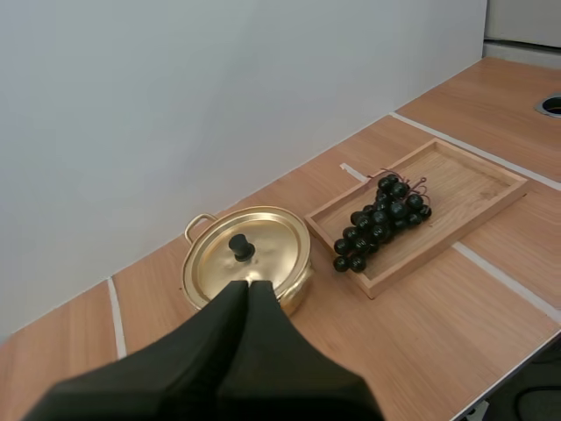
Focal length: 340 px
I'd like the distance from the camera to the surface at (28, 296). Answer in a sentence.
Measured from the camera, the surface at (28, 296) is 54 centimeters away.

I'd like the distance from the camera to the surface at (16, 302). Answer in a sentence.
Measured from the camera, the surface at (16, 302) is 53 centimeters away.

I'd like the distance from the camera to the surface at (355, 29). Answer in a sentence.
Measured from the camera, the surface at (355, 29) is 56 centimeters away.

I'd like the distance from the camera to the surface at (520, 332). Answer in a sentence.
Measured from the camera, the surface at (520, 332) is 34 centimeters away.

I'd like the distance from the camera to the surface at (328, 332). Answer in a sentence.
Measured from the camera, the surface at (328, 332) is 40 centimeters away.

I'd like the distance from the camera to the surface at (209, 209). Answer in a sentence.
Measured from the camera, the surface at (209, 209) is 61 centimeters away.

